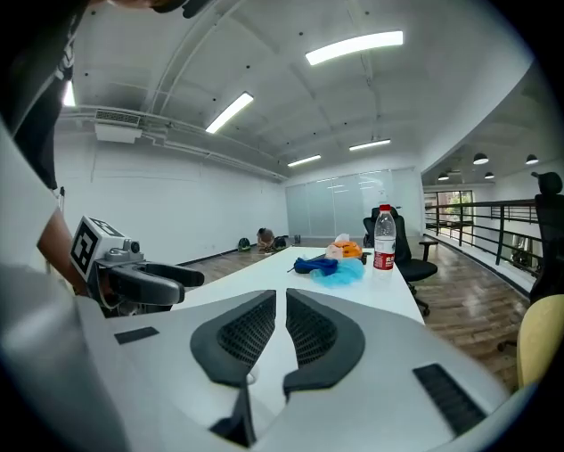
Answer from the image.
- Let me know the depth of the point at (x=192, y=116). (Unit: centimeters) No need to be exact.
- Depth: 239 centimeters.
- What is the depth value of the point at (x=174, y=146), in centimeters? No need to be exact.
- Approximately 232 centimeters.
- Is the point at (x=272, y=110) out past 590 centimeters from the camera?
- no
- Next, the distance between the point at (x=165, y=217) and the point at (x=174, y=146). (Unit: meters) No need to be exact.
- Around 1.68 meters.
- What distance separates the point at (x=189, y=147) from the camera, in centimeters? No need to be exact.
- 254 centimeters or so.
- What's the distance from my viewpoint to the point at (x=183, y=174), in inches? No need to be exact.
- The camera is 115 inches from the point at (x=183, y=174).
